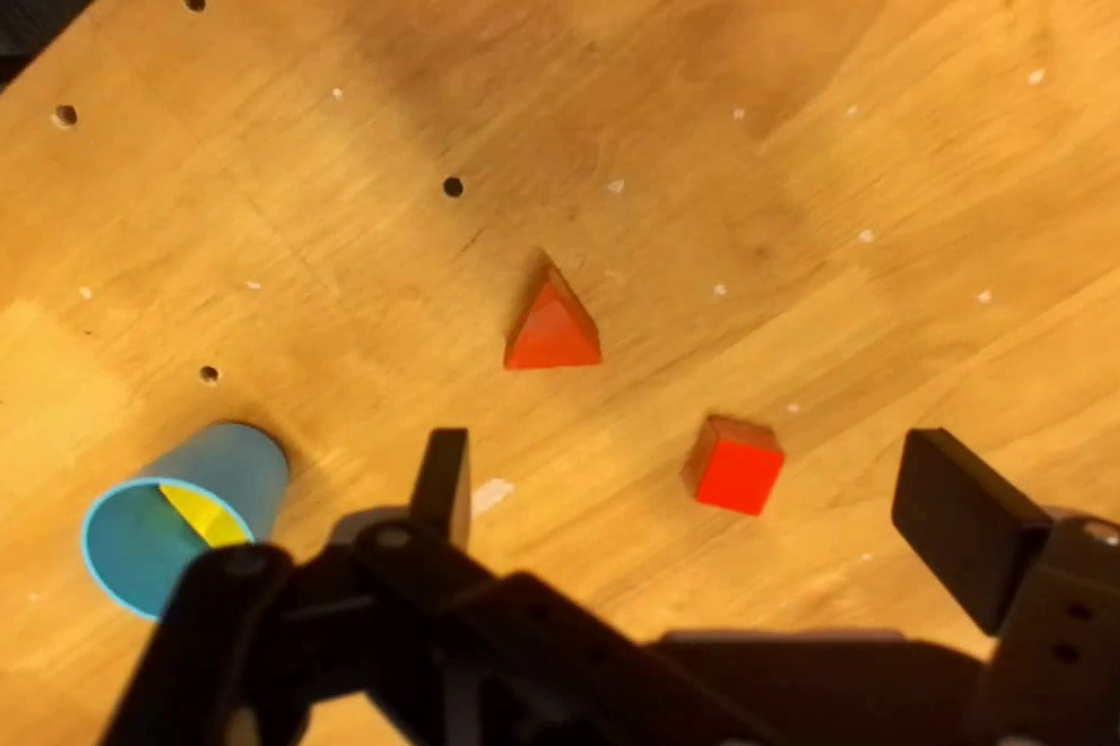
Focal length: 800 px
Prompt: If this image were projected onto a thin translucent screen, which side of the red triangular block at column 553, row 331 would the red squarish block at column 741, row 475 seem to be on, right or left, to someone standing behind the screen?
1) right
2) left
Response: 2

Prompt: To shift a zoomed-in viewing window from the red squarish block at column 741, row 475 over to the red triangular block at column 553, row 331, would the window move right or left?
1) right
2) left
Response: 2

